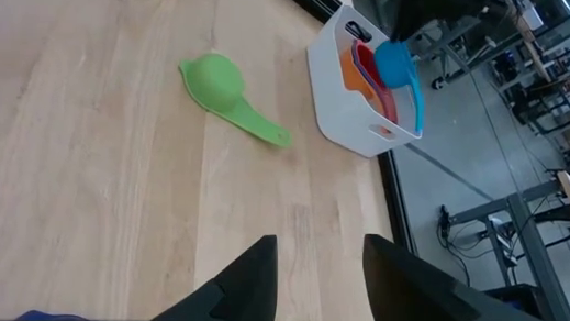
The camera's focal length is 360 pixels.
**find the forward offset of the light blue cup from the fingertips along the approach axis
[m]**
0.423 m

**Find the gripper displacement, left-right and up-down in the camera view, that aligns it with the light blue cup. [m]**
0.140 m right and 0.043 m up

